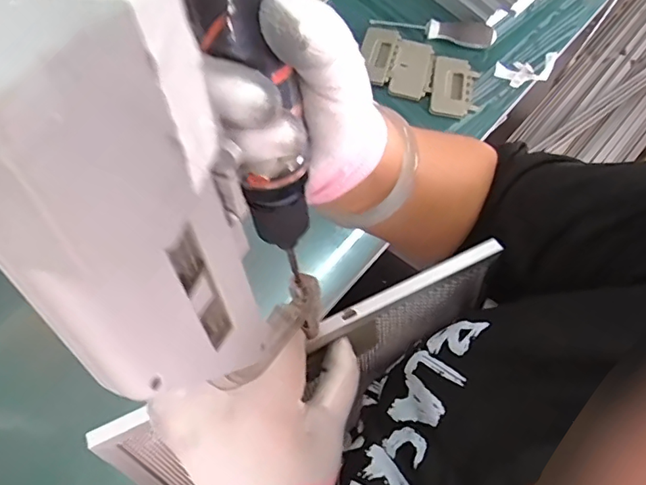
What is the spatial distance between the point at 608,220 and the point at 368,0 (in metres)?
0.645

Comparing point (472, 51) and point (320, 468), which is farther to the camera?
point (472, 51)

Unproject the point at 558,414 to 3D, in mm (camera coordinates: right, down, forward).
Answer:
(113, 83, 252)

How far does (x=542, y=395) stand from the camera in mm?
263

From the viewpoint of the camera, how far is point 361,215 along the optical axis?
31.7 cm

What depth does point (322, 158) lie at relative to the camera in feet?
0.783

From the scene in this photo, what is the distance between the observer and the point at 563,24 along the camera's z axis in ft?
2.614

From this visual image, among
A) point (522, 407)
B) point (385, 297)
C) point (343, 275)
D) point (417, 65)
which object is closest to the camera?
point (522, 407)

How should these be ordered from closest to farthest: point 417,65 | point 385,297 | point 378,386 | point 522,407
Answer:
point 522,407
point 385,297
point 378,386
point 417,65

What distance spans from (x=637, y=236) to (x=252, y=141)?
207 mm

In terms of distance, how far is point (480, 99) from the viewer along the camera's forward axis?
2.842 ft

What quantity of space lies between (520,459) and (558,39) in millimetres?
764

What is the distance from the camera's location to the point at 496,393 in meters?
0.287

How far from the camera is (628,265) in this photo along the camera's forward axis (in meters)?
0.266

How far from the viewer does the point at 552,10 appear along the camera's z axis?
764 millimetres

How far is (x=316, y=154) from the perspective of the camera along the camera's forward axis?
0.774 feet

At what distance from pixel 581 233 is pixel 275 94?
203mm

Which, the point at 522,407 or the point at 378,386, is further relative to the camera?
the point at 378,386

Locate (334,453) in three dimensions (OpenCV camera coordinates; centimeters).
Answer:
(0.7, 12.4, 30.7)

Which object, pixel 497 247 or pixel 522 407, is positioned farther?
pixel 497 247

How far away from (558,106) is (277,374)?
84.0cm

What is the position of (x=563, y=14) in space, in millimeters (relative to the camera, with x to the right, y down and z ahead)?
(360, -342, 774)

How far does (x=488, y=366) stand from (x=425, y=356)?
0.048 m
